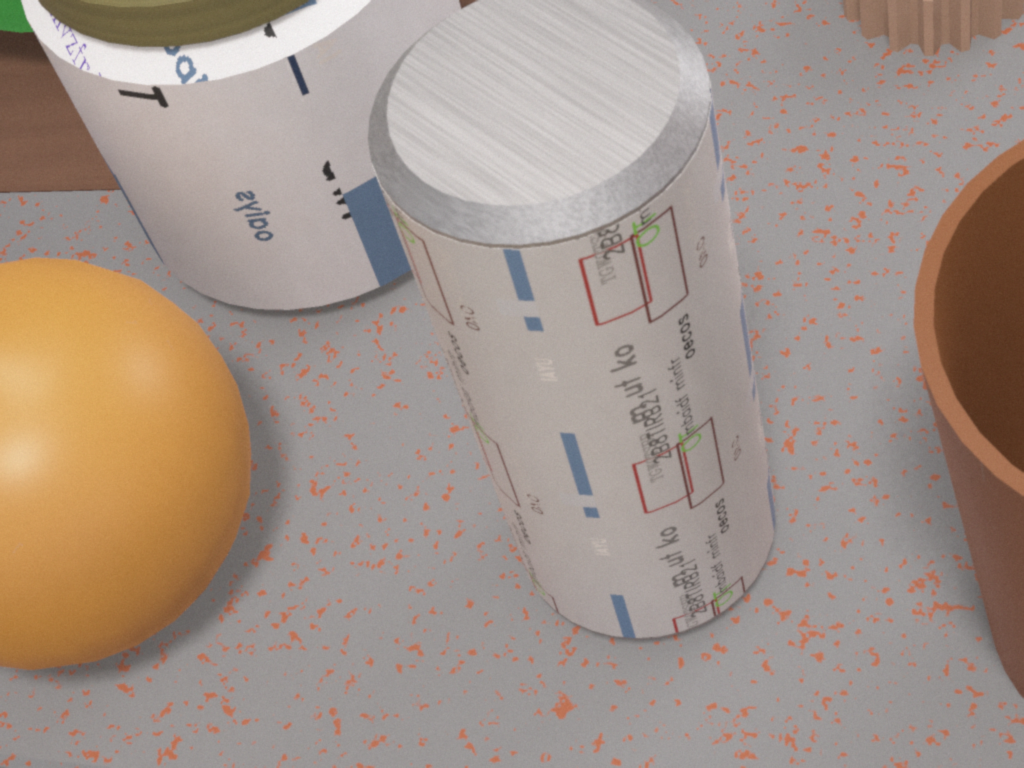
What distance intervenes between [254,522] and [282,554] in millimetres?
11

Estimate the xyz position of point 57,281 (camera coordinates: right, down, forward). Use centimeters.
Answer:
(-8.8, -2.0, 36.9)

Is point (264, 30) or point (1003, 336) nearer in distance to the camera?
point (1003, 336)

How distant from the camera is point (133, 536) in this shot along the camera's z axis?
35.5cm

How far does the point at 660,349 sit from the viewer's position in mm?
303

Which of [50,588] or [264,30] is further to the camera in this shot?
[264,30]

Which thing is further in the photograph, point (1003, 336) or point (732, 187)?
point (732, 187)

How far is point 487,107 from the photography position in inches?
11.28

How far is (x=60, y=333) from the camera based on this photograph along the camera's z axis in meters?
0.357

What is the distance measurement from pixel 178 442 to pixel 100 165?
14.8 centimetres

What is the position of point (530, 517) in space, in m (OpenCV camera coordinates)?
(0.003, 0.025, 0.349)

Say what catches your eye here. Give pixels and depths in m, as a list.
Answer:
- can (587, 299): 0.286 m

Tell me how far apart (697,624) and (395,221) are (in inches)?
4.79

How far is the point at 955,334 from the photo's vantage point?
12.19 inches

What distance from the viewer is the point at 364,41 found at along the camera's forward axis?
0.386 metres

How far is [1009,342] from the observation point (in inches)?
13.06

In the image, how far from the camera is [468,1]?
0.494 metres
